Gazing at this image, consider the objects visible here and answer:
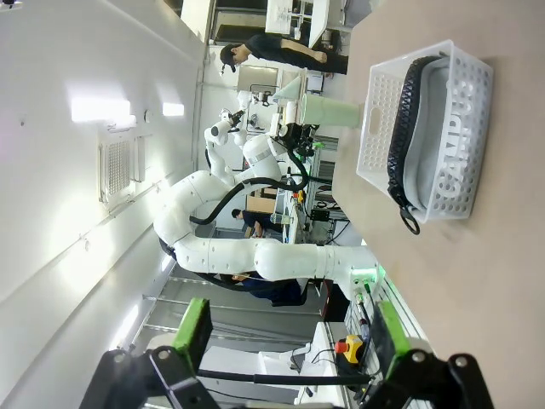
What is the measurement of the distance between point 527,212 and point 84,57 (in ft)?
12.897

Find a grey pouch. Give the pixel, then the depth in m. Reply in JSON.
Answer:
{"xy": [425, 136], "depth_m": 0.338}

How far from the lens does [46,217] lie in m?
2.644

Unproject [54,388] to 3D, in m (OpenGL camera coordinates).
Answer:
(-2.408, -1.977, -2.537)

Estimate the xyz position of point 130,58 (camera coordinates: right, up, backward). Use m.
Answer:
(-1.920, 2.208, -3.731)

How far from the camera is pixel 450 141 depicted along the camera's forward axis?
12.22 inches

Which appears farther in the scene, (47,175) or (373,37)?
(47,175)

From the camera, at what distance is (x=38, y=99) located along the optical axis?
229.6 cm

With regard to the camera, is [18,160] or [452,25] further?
[18,160]

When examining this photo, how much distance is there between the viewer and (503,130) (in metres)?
0.280

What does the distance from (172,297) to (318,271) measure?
4.814m

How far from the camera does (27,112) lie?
86.19 inches

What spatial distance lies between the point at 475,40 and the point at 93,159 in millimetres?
3906

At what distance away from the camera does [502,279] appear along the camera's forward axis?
11.27 inches

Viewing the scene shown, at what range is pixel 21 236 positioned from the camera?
230.1 centimetres

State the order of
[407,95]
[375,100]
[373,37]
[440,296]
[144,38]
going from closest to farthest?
[407,95]
[440,296]
[375,100]
[373,37]
[144,38]

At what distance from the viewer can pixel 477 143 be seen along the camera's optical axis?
0.317 meters

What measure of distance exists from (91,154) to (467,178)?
3.846 metres
